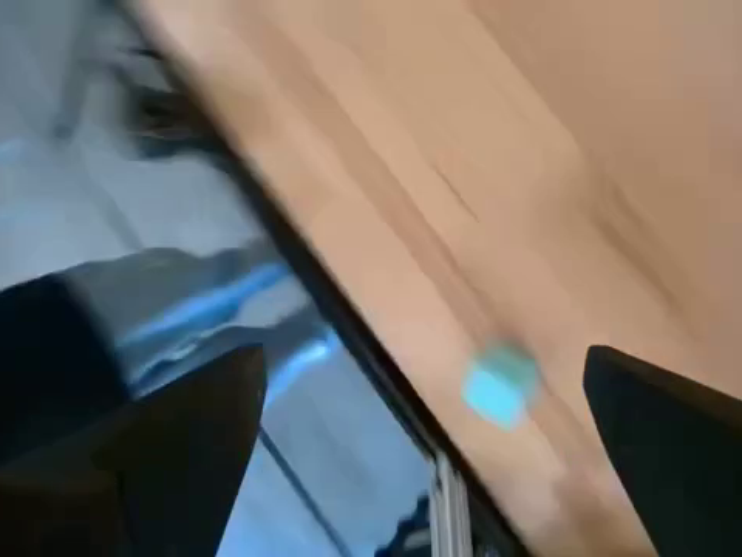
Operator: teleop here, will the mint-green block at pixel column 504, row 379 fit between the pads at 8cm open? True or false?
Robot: True
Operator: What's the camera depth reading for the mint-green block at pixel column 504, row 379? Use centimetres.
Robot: 31.1
